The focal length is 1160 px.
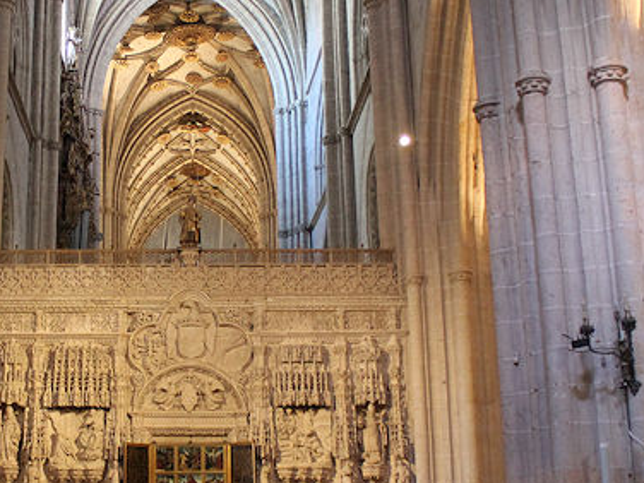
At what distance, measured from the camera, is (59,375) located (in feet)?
62.1

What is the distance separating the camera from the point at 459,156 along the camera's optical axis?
1901cm

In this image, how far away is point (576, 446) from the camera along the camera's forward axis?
11.0m

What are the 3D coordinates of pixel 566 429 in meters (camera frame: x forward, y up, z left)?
(11.06, -1.74, -2.24)

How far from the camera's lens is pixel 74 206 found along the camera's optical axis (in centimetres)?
3065

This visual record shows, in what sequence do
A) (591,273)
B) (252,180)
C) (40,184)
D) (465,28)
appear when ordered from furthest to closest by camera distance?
(252,180), (40,184), (465,28), (591,273)

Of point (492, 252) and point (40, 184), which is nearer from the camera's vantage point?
point (492, 252)

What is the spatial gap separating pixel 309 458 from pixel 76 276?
4948 mm

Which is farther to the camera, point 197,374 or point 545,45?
point 197,374

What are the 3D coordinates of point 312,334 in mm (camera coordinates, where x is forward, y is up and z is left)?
(19552, -1568, 168)

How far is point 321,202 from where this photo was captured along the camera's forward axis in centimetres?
3187

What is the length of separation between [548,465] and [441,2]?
877 centimetres

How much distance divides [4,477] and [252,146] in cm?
3017

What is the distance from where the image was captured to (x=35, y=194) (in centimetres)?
2666

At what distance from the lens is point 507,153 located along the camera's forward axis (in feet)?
40.3

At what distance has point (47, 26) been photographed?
28064 millimetres

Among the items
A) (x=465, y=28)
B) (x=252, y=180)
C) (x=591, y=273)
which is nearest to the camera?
(x=591, y=273)

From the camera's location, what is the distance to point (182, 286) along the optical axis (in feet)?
64.4

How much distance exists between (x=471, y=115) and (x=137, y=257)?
244 inches

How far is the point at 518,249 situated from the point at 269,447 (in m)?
8.51

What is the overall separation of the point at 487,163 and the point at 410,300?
7.04 meters

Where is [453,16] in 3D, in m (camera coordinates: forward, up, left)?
(18.00, 3.45, -1.98)

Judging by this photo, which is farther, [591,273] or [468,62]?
[468,62]
